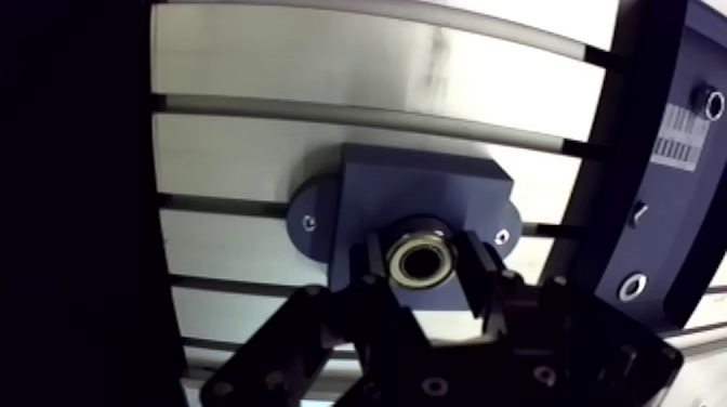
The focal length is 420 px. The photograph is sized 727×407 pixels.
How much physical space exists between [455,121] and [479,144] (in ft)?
0.05

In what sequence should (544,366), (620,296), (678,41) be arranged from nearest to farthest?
(544,366)
(678,41)
(620,296)

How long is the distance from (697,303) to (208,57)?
349 millimetres

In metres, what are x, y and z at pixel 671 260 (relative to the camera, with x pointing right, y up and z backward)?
(0.230, -0.037, -0.228)

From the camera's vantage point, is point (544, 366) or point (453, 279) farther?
point (453, 279)

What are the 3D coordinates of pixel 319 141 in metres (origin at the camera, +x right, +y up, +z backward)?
(-0.013, 0.030, -0.185)

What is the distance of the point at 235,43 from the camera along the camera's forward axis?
16.1cm

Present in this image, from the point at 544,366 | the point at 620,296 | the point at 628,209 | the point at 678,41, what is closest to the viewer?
the point at 544,366

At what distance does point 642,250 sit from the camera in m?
0.22

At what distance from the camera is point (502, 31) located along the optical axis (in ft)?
0.55

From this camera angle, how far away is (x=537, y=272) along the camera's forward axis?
228 mm

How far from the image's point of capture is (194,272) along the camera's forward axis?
0.21 metres

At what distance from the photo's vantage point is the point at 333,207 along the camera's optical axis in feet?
0.62

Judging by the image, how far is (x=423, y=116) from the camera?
0.610 ft

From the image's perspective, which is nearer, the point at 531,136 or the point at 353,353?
the point at 531,136

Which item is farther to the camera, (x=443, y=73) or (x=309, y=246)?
(x=309, y=246)

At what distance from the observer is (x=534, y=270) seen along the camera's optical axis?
227 mm

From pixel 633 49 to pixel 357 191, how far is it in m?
0.16

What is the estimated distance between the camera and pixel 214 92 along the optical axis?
17.0cm

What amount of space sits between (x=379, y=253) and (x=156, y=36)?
132 mm

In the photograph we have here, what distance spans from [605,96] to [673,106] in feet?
0.16

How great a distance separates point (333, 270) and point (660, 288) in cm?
24.6

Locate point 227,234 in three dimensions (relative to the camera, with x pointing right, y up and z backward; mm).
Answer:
(-61, -13, -205)
